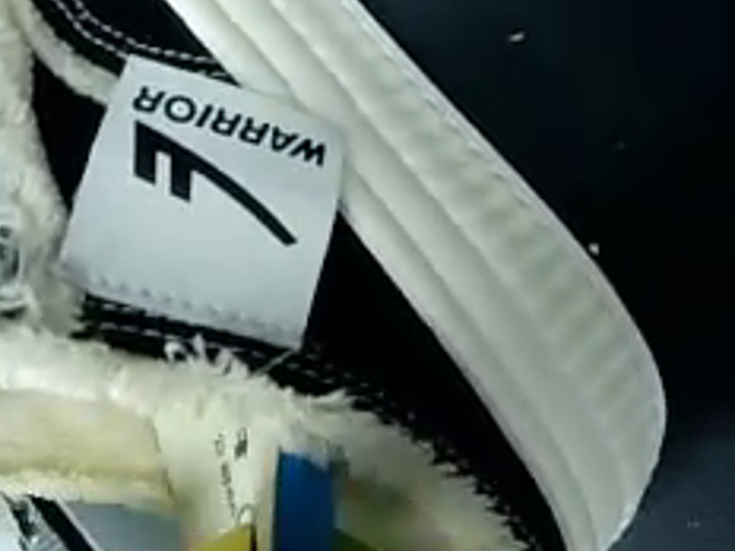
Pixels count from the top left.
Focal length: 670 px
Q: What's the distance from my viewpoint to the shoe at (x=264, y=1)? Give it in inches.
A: 4.1 inches
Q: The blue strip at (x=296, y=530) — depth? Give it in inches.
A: 3.7 inches
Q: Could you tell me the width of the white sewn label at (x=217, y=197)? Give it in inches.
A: 1.4 inches
